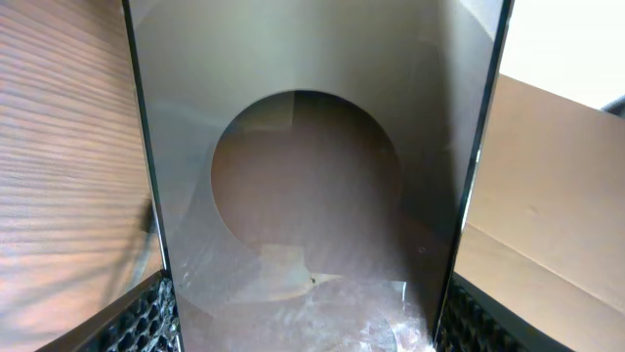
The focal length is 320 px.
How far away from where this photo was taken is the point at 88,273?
21.8 centimetres

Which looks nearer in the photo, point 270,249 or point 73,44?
point 270,249

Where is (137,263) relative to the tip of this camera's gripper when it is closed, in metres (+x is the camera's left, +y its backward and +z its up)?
(0.142, -0.159, -0.036)

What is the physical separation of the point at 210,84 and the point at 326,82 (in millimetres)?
27

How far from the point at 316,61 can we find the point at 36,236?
197mm

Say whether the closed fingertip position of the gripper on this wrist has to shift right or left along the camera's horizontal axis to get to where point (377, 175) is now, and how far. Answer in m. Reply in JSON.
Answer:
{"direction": "right", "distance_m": 0.017}

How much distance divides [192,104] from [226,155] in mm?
14

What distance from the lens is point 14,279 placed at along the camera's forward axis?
17.8 cm

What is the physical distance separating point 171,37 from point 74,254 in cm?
19.8

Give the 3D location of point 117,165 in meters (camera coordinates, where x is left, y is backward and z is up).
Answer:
(0.121, -0.193, 0.007)

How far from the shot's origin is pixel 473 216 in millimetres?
882

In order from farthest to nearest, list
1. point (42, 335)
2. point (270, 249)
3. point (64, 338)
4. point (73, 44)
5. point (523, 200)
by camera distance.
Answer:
1. point (523, 200)
2. point (42, 335)
3. point (73, 44)
4. point (270, 249)
5. point (64, 338)

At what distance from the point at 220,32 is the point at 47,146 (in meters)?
0.143

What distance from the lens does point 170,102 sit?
7.5 cm

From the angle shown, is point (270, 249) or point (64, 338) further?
point (270, 249)

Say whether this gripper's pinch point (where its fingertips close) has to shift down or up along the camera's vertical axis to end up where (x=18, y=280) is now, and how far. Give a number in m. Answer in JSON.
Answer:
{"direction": "down", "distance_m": 0.026}

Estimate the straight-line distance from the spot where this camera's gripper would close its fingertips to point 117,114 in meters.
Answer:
0.152

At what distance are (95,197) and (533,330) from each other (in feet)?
0.724

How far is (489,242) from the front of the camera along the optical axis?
0.860m

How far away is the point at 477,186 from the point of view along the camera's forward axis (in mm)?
884

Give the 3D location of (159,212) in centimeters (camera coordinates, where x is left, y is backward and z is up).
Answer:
(4.1, -8.3, -1.0)

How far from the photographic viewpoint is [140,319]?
0.071 meters

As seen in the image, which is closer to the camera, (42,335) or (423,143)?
(423,143)

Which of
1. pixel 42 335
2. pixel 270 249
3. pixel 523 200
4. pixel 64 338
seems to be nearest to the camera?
pixel 64 338

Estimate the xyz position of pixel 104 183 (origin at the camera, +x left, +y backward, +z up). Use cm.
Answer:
(12.8, -19.2, -0.4)

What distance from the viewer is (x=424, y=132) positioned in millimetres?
78

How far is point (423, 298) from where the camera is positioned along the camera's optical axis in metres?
0.091
